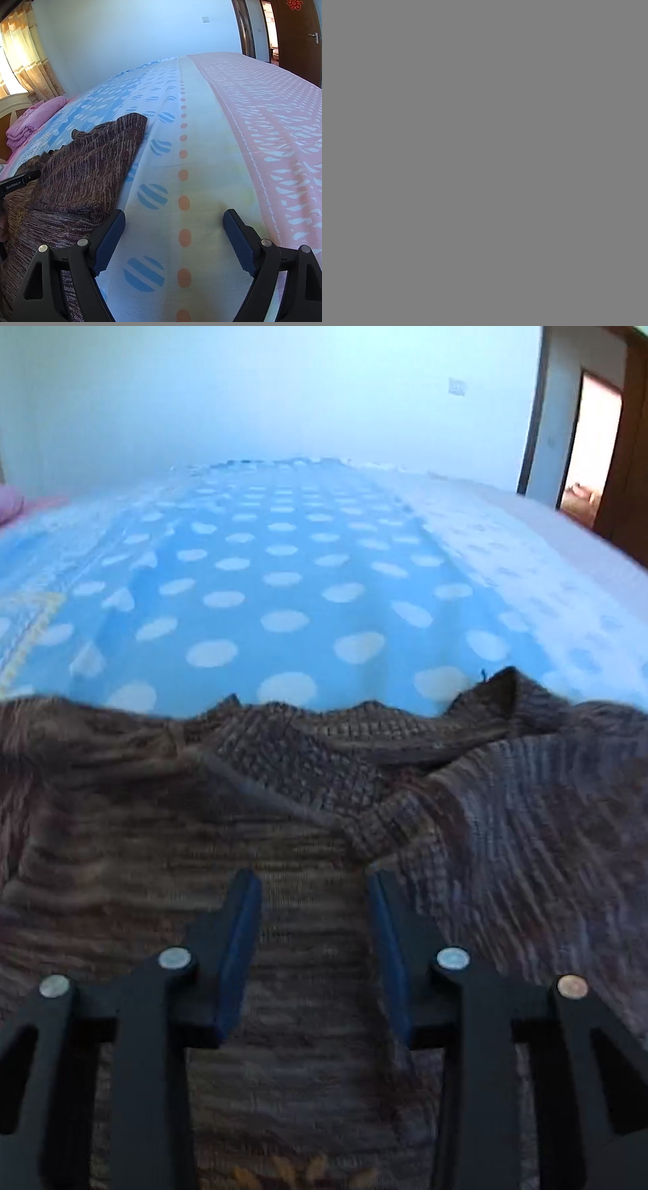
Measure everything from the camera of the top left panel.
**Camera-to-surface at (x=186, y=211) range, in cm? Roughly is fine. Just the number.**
12

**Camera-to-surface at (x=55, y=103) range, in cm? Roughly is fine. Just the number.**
102

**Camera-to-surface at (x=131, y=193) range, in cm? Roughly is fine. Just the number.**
15

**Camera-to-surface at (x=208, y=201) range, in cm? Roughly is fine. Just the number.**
12

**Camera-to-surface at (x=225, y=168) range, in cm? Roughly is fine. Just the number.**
14

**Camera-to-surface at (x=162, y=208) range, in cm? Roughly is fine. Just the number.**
13

